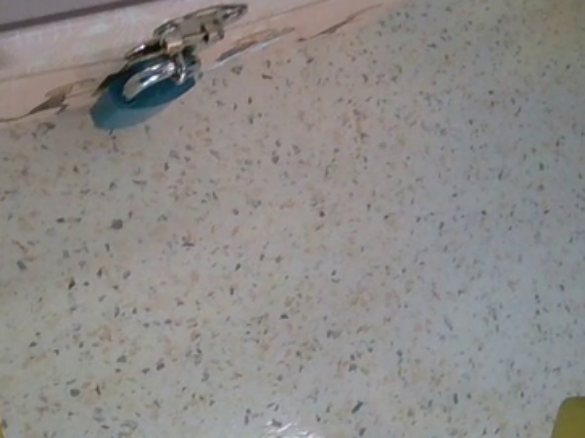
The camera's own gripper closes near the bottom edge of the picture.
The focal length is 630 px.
distance camera the tiny silvery-bluish metal padlock
A. 6.1 inches B. 9.9 inches
=> A
Is the target, the tiny silvery-bluish metal padlock, left or right of where the fingers are?
A. right B. left
=> B
Up or down from the gripper's aim in the wrist cam: how far to the tiny silvery-bluish metal padlock?
A. 1.2 inches up B. 1.2 inches down
=> A
